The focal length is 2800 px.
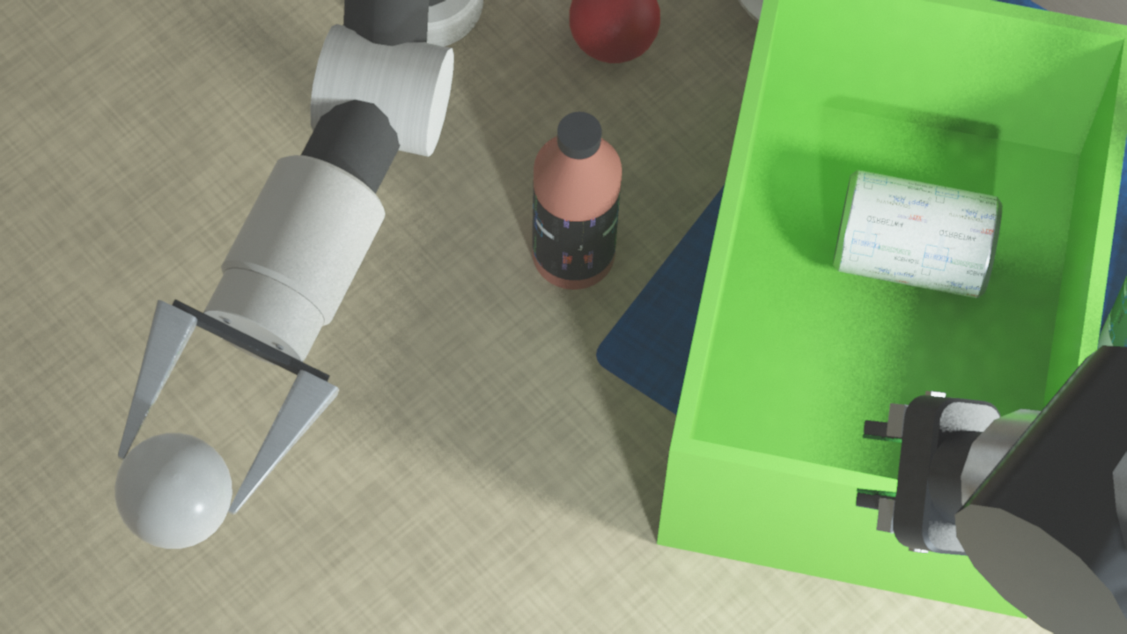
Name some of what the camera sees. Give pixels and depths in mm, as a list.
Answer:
- ball (173, 490): 1573 mm

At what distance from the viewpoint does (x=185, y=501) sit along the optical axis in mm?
1575

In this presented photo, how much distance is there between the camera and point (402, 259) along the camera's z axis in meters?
2.04

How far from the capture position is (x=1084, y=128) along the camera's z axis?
2.05 m

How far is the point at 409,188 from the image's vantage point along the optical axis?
206.9 cm

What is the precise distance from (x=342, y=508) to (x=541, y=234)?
239 mm

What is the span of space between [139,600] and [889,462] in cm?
53.2

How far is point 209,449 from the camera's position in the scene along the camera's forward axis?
1597 mm

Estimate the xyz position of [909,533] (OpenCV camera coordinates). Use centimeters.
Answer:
(19.1, 11.9, 154.6)

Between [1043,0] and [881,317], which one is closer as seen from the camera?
[881,317]

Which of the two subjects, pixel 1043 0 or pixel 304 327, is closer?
pixel 304 327

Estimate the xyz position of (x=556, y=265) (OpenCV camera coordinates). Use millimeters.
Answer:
(-5, -37, 2008)

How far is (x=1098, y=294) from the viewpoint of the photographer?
6.077 feet

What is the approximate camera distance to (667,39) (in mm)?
2129

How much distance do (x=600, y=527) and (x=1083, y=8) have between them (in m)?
1.08

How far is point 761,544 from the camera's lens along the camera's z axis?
1.91 meters

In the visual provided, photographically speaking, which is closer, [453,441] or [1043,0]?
[453,441]

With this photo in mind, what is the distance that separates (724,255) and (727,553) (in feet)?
0.72
